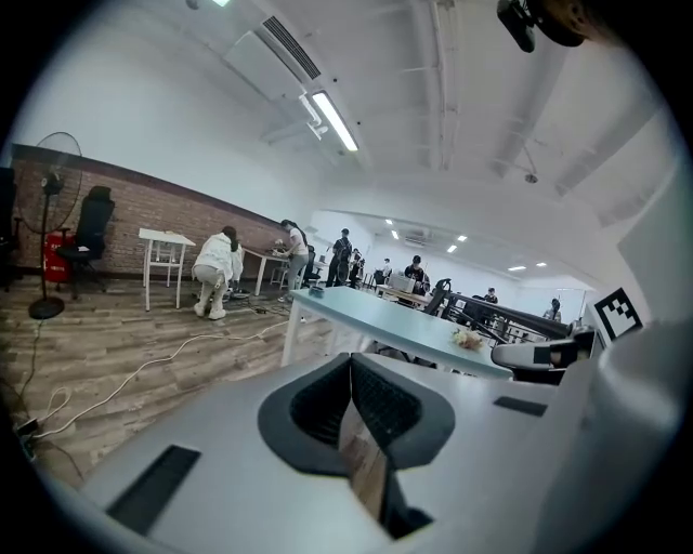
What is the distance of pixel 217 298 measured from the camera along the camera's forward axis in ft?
4.93

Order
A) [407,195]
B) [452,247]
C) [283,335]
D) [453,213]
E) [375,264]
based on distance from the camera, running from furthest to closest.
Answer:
[375,264] > [452,247] > [407,195] > [453,213] > [283,335]

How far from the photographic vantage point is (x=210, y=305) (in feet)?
5.30

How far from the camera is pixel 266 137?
2150mm

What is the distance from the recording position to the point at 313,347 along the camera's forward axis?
1644mm

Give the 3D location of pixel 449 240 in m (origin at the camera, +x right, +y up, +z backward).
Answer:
(3.646, 1.247, -5.186)

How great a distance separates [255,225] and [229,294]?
1.58 meters

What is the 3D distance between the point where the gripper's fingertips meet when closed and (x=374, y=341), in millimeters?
2285

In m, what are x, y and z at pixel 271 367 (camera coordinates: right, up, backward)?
(-0.612, -0.742, -1.152)

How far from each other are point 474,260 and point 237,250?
6.65 meters

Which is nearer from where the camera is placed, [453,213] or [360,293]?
[360,293]

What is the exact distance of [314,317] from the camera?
249.2 cm

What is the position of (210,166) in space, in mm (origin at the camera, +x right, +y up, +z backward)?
(-2021, 1631, -1726)

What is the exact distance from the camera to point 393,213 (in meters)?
3.09

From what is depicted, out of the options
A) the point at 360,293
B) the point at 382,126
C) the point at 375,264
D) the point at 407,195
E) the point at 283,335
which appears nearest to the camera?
the point at 360,293

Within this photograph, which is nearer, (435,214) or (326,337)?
(326,337)

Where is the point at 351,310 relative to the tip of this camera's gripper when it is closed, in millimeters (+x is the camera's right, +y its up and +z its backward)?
(14, -124, -721)

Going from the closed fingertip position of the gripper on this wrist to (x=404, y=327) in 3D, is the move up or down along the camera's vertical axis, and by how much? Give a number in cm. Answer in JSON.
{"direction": "down", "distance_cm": 20.7}

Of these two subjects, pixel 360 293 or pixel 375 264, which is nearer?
pixel 360 293

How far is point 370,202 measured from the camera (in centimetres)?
329.4

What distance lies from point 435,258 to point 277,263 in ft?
17.39

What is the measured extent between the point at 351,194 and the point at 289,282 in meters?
2.38

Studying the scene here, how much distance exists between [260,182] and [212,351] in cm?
282.8

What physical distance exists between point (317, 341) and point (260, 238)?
2468mm

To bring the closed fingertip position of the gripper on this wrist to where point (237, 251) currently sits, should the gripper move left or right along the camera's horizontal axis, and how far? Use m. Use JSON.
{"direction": "left", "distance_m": 1.217}

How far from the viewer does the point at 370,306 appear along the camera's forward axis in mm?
1028

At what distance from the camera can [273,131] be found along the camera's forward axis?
2.02 meters
